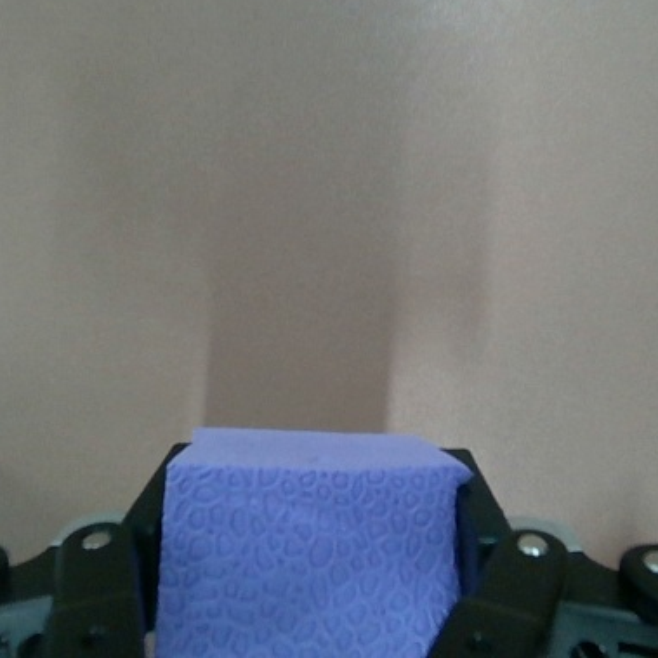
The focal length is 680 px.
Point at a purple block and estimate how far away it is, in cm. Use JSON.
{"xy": [311, 540], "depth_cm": 12.6}
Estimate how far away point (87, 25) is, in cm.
23.7
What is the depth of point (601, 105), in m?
0.236
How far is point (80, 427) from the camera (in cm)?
23.1
